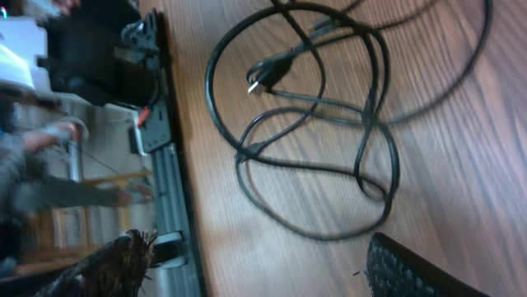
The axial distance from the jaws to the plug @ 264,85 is 27.8 cm.
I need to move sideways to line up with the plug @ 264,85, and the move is 0.3 cm to the right.
